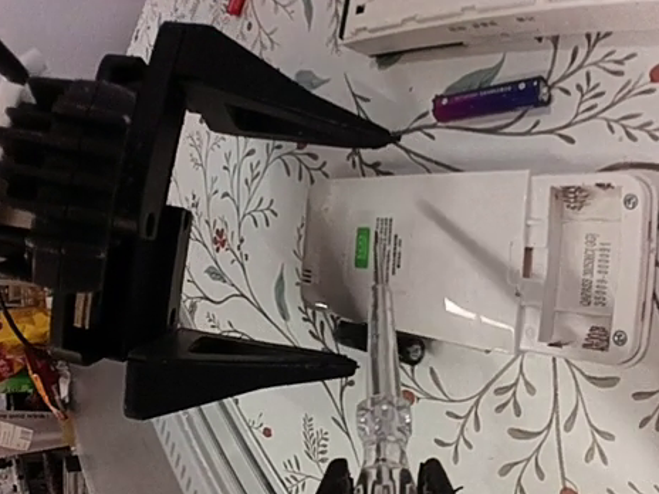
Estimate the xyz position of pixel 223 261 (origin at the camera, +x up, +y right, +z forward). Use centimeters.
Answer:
(-0.9, -6.5, 29.4)

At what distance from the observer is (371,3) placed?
0.175m

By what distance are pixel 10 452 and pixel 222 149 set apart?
0.665 m

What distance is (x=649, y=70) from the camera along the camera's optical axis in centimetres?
11.4

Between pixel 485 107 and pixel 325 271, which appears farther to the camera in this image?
pixel 325 271

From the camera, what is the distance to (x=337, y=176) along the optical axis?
0.218m

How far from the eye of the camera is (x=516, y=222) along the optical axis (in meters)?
0.132

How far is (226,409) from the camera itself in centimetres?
28.5

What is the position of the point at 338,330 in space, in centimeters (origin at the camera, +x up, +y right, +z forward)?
(-3.3, 0.3, 19.1)

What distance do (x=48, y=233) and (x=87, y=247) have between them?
12 millimetres

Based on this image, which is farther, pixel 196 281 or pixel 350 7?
pixel 196 281

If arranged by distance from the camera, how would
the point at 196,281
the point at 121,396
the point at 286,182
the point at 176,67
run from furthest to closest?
the point at 121,396 → the point at 196,281 → the point at 286,182 → the point at 176,67

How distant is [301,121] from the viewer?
0.161m

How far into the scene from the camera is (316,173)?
0.230 metres

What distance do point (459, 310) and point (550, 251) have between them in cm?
3.4

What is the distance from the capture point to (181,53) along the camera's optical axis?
14.2 centimetres

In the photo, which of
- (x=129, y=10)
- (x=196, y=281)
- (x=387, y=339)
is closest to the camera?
(x=387, y=339)

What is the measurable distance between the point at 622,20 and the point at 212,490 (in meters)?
0.338

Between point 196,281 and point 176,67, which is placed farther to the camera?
point 196,281

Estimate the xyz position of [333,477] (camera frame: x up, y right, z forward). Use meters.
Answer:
(-0.042, 0.000, 0.082)

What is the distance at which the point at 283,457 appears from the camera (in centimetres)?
24.0

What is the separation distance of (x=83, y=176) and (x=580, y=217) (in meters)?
0.141

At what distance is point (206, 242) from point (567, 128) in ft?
0.781
